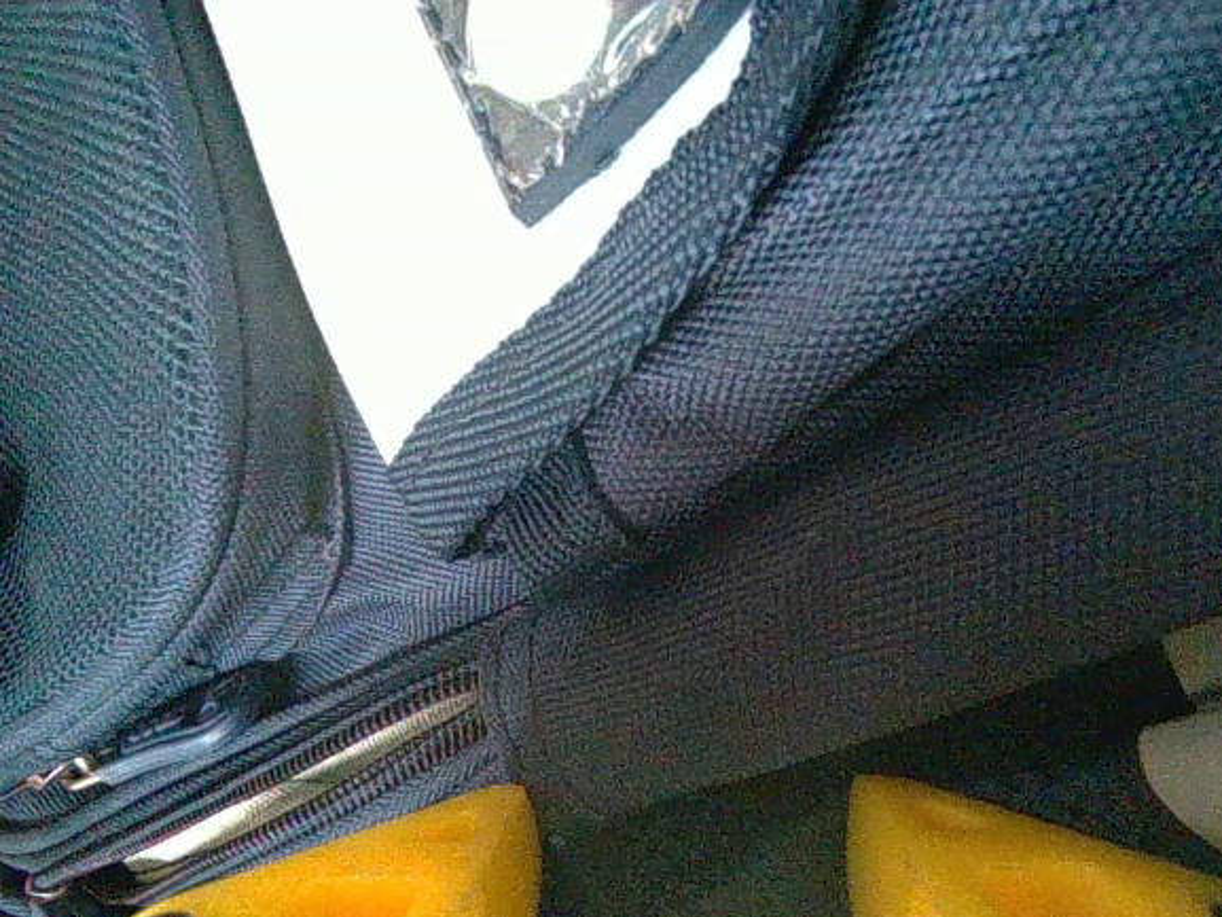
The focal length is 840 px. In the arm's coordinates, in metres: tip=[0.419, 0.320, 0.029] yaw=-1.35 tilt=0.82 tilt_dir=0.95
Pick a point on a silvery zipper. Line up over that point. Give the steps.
Silvery zipper: at (297, 786)
Spot straight below the gripper: (695, 826)
Gap right in the picture ≈ -0.050 m
Gap up in the picture ≈ 0.003 m
Picture right, in the arm's axes = (cos(yaw), sin(yaw)) = (cos(-1.35), sin(-1.35)) = (0.219, -0.976)
Picture up, in the arm's axes = (-sin(yaw), cos(yaw)) = (0.976, 0.219)
Move = gap right × picture right + gap up × picture up = -0.050 × (0.219, -0.976) + 0.003 × (0.976, 0.219) = (-0.008, 0.049) m
New position = tip + move = (0.419, 0.320) + (-0.008, 0.049) = (0.411, 0.369) m
Distance to move = √((-0.008)² + 0.049²) = 0.050 m
Lined up to begin with (within 0.02 m)? 0.050 ≥ 0.02, so no
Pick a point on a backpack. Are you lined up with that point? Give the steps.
Backpack: at (951, 488)
Spot straight below the gripper: (695, 826)
Gap right in the picture ≈ 0.036 m
Gap up in the picture ≈ 0.033 m
Picture right, in the arm's axes = (cos(yaw), sin(yaw)) = (cos(-1.35), sin(-1.35)) = (0.219, -0.976)
Picture up, in the arm's axes = (-sin(yaw), cos(yaw)) = (0.976, 0.219)
Move = gap right × picture right + gap up × picture up = 0.036 × (0.219, -0.976) + 0.033 × (0.976, 0.219) = (0.040, -0.028) m
New position = tip + move = (0.419, 0.320) + (0.040, -0.028) = (0.459, 0.292) m
Distance to move = √(0.040² + (-0.028)²) = 0.049 m
Lined up (within 0.02 m)? 0.049 ≥ 0.02, so no
